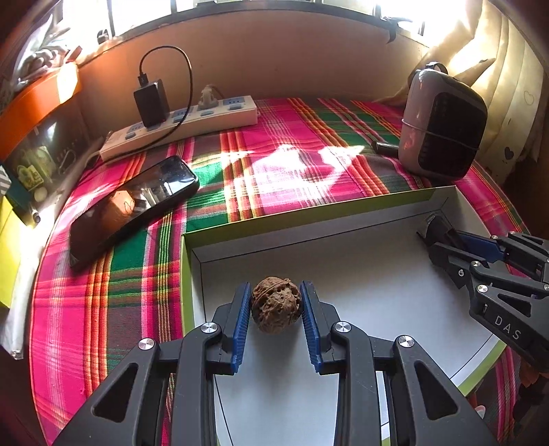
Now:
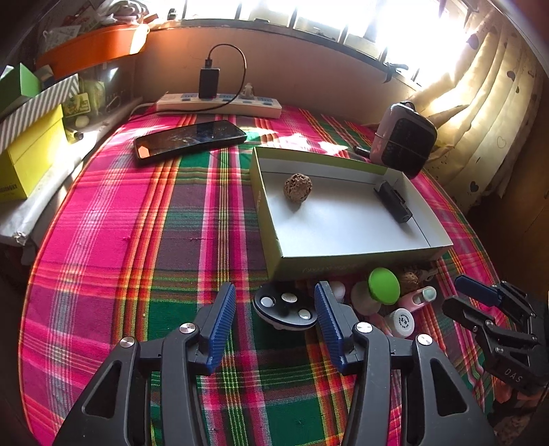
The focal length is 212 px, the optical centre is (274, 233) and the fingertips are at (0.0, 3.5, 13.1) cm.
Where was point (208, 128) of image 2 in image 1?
[146, 182]
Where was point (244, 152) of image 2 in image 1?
[194, 215]
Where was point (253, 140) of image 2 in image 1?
[211, 182]
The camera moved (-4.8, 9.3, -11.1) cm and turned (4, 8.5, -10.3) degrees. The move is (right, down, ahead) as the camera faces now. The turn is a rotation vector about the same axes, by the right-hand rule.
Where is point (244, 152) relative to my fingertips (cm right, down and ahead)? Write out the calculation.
In image 1: (194, 215)
Lens distortion: small
With the camera's turn undone = (194, 215) rotated by (-4, -8.5, 10.3) degrees = (160, 211)
Disparity in x = 160 - 244 = -84 px
Pixels from centre = 160 - 274 = -114 px
Depth = (focal length * move right - pixels from centre * move ahead) / disparity = (212 * (-4.8) - (-114) * (-11.1)) / (-84) = (-1017.6 - 1265.4) / (-84) = -2283 / (-84) = 27.2 cm
Right of the camera ~ -4.1 cm
Down from the camera ~ -11.1 cm
From the fingertips = (right, down, depth) - fingertips = (-4.1, -11.1, 27.2) - (0.0, 3.5, 13.1) = (-4.1, -14.6, 14.1) cm
Would the fingertips close on that exact spot? no
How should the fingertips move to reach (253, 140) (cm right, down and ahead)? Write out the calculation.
In image 1: (211, 182)
Lens distortion: small
With the camera's turn undone = (211, 182) rotated by (-4, -8.5, 10.3) degrees = (186, 181)
Disparity in x = 186 - 253 = -67 px
Pixels from centre = 186 - 274 = -88 px
Depth = (focal length * move right - pixels from centre * move ahead) / disparity = (212 * (-4.8) - (-88) * (-11.1)) / (-67) = (-1017.6 - 976.8) / (-67) = -1994.4 / (-67) = 29.8 cm
Right of the camera ~ -3.2 cm
Down from the camera ~ -14.1 cm
From the fingertips = (right, down, depth) - fingertips = (-3.2, -14.1, 29.8) - (0.0, 3.5, 13.1) = (-3.2, -17.6, 16.7) cm
Would the fingertips close on that exact spot? no
